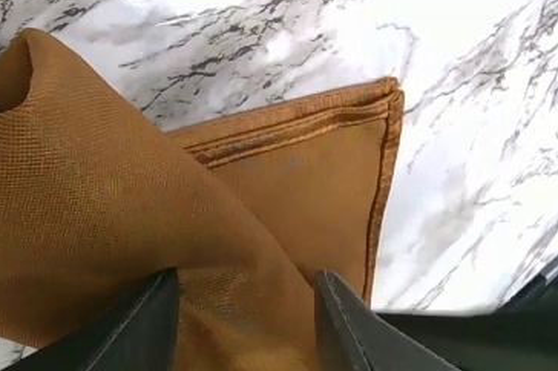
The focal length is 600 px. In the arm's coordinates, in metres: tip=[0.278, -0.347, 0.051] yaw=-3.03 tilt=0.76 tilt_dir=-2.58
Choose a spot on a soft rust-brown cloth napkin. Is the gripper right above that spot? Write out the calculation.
Soft rust-brown cloth napkin: pixel (8, 218)
Going straight down, the gripper lands at: (219, 263)
Offset right in the image ≈ -0.047 m
Offset up in the image ≈ 0.032 m
Image right, in the arm's axes = (cos(yaw), sin(yaw)) = (cos(-3.03), sin(-3.03)) = (-0.994, -0.111)
Image up, in the arm's axes = (-sin(yaw), cos(yaw)) = (0.111, -0.994)
Move = offset right × image right + offset up × image up = -0.047 × (-0.994, -0.111) + 0.032 × (0.111, -0.994) = (0.050, -0.027) m
Goal = tip + move = (0.278, -0.347) + (0.050, -0.027) = (0.328, -0.374) m
Length of the move = √(0.050² + (-0.027)²) = 0.057 m
Lined up (within 0.02 m)? 0.057 ≥ 0.02, so no
